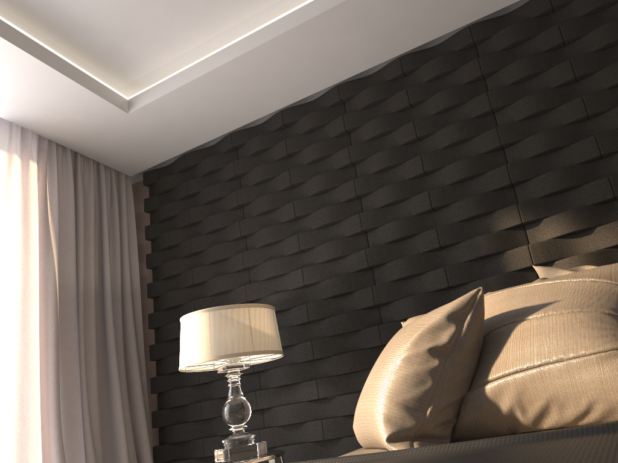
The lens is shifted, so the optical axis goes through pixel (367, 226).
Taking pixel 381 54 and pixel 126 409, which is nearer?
pixel 381 54

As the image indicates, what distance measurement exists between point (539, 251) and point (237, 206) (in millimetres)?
1815

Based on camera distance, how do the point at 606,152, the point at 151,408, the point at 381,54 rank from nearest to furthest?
the point at 606,152
the point at 381,54
the point at 151,408

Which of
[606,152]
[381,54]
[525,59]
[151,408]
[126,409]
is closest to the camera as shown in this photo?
[606,152]

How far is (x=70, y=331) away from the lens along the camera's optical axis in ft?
9.51

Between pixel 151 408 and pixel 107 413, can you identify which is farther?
pixel 151 408

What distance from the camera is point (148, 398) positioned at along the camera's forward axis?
3.37 m

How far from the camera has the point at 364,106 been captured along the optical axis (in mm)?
2960

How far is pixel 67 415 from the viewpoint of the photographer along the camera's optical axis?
275cm

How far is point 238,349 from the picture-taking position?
7.32ft

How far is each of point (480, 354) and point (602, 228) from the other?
1.10m

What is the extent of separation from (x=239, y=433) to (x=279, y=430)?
54 cm

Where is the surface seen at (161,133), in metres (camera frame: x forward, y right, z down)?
(3.27, -1.27, -0.57)

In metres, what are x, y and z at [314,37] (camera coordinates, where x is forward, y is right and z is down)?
(2.65, -0.26, -0.95)

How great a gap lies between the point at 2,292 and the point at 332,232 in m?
1.66

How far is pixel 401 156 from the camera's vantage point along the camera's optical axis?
2.79 m

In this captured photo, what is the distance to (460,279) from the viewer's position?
8.21ft

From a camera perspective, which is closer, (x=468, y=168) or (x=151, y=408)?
(x=468, y=168)

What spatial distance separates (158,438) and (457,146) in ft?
8.24

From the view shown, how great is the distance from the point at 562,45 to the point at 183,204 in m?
2.46

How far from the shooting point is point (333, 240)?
286cm

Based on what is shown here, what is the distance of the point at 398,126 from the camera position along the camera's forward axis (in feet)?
9.33

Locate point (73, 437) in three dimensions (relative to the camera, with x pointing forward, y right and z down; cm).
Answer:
(272, -151, 109)
